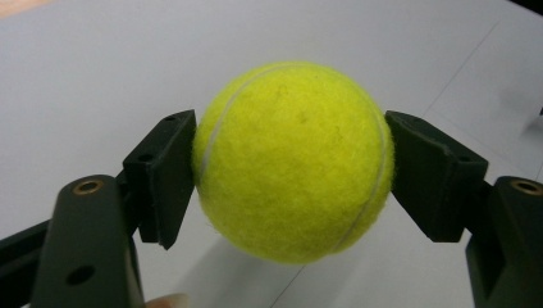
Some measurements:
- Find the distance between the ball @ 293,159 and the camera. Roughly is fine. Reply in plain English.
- Depth: 71 millimetres.
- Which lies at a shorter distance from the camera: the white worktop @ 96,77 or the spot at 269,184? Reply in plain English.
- The spot at 269,184 is closer.
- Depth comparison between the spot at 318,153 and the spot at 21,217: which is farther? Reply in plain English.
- The spot at 21,217 is more distant.
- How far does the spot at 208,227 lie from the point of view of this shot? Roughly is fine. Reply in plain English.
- It's about 166 millimetres away.
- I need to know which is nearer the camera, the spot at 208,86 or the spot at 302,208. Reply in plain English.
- The spot at 302,208, I think.
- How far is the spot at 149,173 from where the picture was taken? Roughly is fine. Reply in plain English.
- Approximately 71 millimetres.
